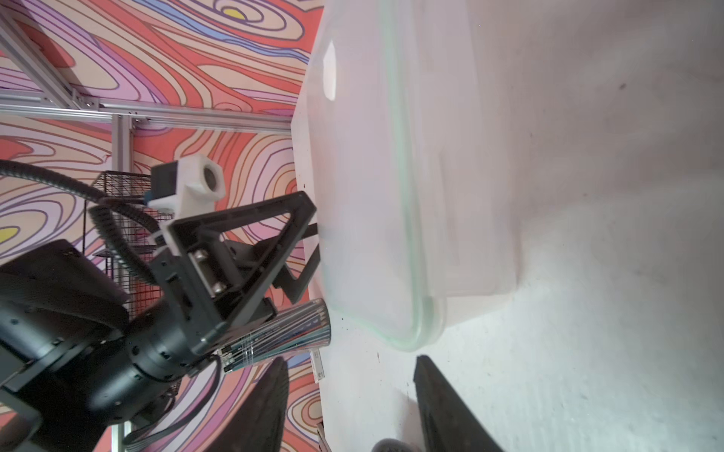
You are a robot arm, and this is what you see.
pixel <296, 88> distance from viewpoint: 59.6cm
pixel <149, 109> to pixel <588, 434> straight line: 80.5cm
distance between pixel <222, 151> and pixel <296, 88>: 24.0cm
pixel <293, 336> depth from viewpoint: 44.0cm
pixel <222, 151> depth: 64.4cm
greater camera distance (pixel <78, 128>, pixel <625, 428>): Pixel <78, 128>
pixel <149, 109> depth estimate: 57.8cm
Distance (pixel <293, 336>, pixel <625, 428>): 40.8cm
